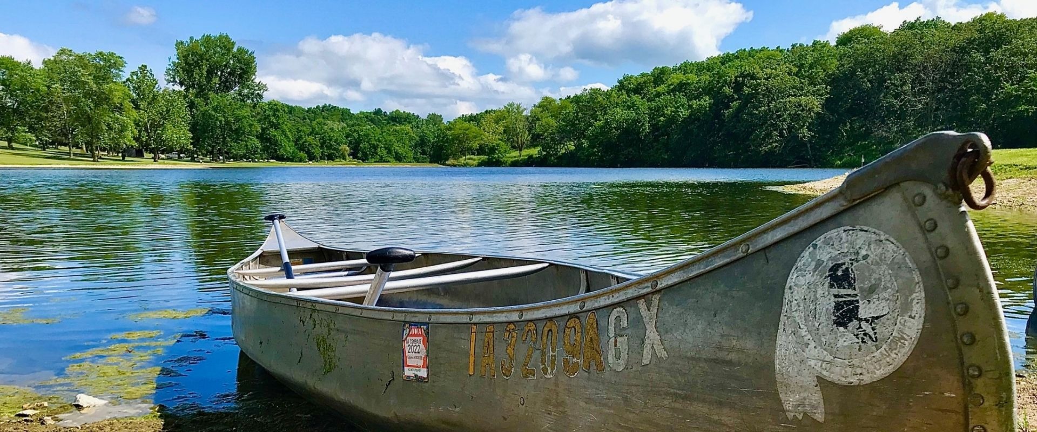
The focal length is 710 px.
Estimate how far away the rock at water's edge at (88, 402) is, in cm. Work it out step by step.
Opposite edges: (72, 402), (108, 402)
Physical size ~ 32.2 cm
Apparent size = 108 - 72 = 36 px
Distance from the camera = focal length * physical size / apparent size = 710 * 32.2 / 36 = 635.1 cm
